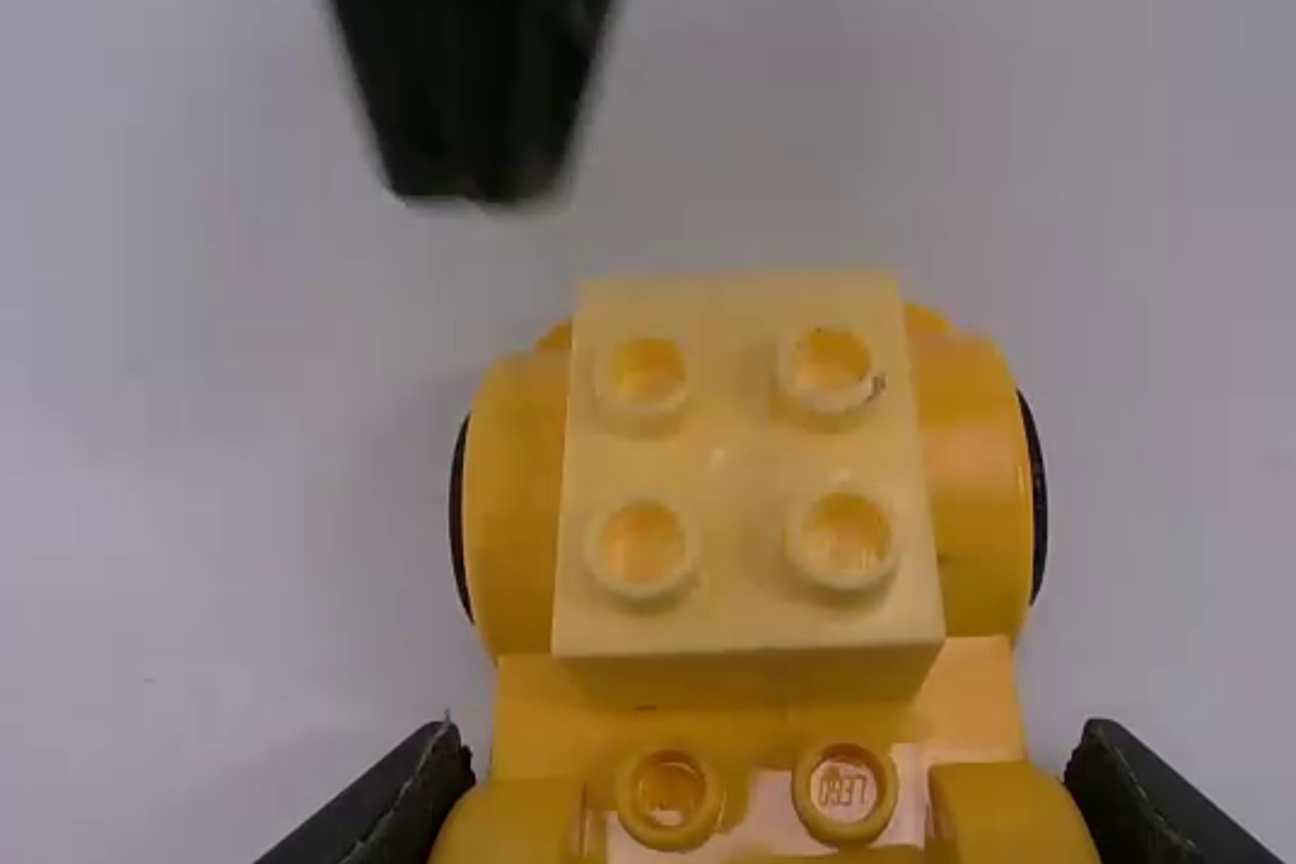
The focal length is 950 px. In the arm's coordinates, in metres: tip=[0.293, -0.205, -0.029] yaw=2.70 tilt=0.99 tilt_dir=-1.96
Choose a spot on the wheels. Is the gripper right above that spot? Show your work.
Wheels: pixel (1036, 493)
Where the gripper would land: (749, 785)
Gap right in the picture ≈ 0.031 m
Gap up in the picture ≈ 0.027 m
Picture right, in the arm's axes = (cos(yaw), sin(yaw)) = (cos(2.70), sin(2.70)) = (-0.904, 0.427)
Picture up, in the arm's axes = (-sin(yaw), cos(yaw)) = (-0.427, -0.904)
Move = gap right * picture right + gap up * picture up = 0.031 * (-0.904, 0.427) + 0.027 * (-0.427, -0.904) = (-0.040, -0.011) m
Goal = tip + move = (0.293, -0.205) + (-0.040, -0.011) = (0.253, -0.216) m
Distance to move = sqrt((-0.040)^2 + (-0.011)^2) = 0.041 m
Lined up (within 0.02 m)? 0.041 >= 0.02, so no
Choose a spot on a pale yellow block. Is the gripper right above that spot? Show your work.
Pale yellow block: pixel (749, 457)
Where the gripper would land: (749, 785)
Gap right in the picture ≈ 0.003 m
Gap up in the picture ≈ 0.022 m
Picture right, in the arm's axes = (cos(yaw), sin(yaw)) = (cos(2.70), sin(2.70)) = (-0.904, 0.427)
Picture up, in the arm's axes = (-sin(yaw), cos(yaw)) = (-0.427, -0.904)
Move = gap right * picture right + gap up * picture up = 0.003 * (-0.904, 0.427) + 0.022 * (-0.427, -0.904) = (-0.012, -0.019) m
Goal = tip + move = (0.293, -0.205) + (-0.012, -0.019) = (0.281, -0.224) m
Distance to move = sqrt((-0.012)^2 + (-0.019)^2) = 0.022 m
Lined up (within 0.02 m)? 0.022 >= 0.02, so no
